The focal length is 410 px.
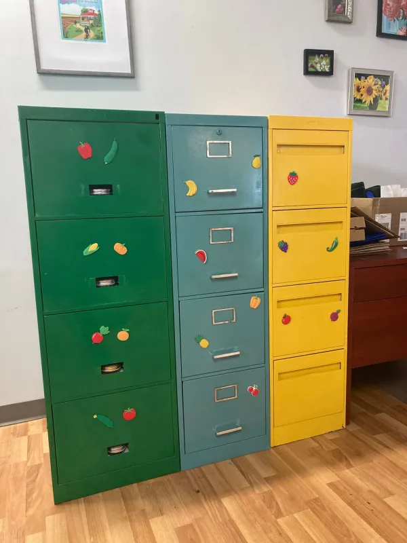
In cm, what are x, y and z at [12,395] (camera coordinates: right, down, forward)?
(-99, 64, 214)

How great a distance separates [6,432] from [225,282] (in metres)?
1.38

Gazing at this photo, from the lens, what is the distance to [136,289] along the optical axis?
1587mm

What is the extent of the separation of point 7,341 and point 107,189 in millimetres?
1083

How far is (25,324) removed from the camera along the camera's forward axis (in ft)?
6.90

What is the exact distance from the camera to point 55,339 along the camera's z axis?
4.95 feet

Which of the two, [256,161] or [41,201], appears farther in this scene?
[256,161]

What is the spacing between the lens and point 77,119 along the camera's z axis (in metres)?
1.42

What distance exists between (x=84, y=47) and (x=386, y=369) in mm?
2512

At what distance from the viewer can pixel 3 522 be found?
4.88ft

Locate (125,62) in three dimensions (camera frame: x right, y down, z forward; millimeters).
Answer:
(-382, -1019, 2016)

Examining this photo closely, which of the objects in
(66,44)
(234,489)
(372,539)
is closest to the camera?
(372,539)

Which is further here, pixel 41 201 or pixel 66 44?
pixel 66 44

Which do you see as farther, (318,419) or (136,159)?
(318,419)

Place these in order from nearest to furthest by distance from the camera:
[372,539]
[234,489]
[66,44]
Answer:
[372,539], [234,489], [66,44]

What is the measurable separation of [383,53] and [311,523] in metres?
2.52

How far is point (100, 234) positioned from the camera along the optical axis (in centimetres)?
151

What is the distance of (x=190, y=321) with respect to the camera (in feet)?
5.54

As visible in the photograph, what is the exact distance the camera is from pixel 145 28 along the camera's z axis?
203 centimetres

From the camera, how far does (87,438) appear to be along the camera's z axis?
159 centimetres

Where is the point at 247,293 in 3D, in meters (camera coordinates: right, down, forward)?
(0.19, 0.09, 1.75)

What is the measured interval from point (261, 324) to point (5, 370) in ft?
4.36

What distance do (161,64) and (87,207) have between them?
102cm
